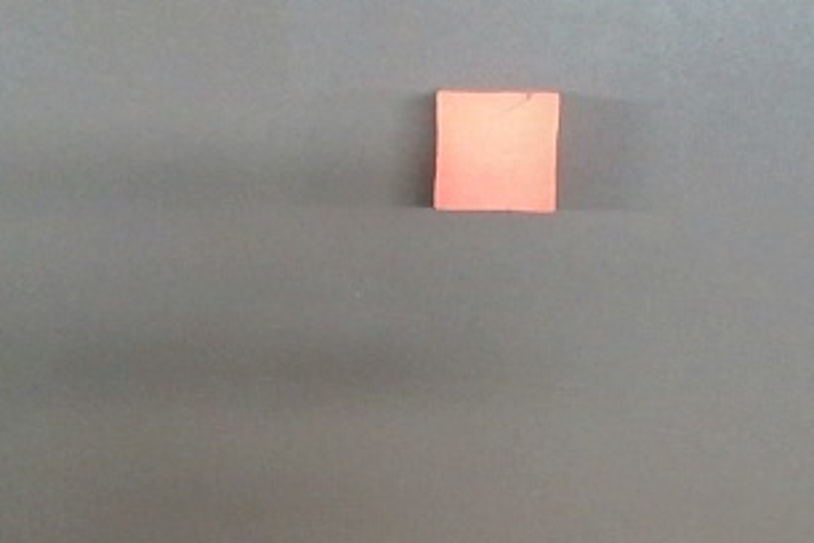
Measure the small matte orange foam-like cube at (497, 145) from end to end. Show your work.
True size ~ 5.8 cm
Opposite edges: (495, 208), (499, 91)
Apparent size = sqrt((499 - 495)**2 + (208 - 91)**2) = 117 px
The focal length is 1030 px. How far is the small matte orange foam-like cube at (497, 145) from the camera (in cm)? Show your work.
Distance from the camera = focal length * true size / apparent size = 1030 * 5.8 / 117 = 51.1 cm
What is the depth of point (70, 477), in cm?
65.0
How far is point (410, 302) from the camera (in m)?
0.606
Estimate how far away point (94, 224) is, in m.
0.602
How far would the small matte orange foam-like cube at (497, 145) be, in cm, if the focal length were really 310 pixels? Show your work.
Distance from the camera = focal length * true size / apparent size = 310 * 5.8 / 117 = 15.4 cm
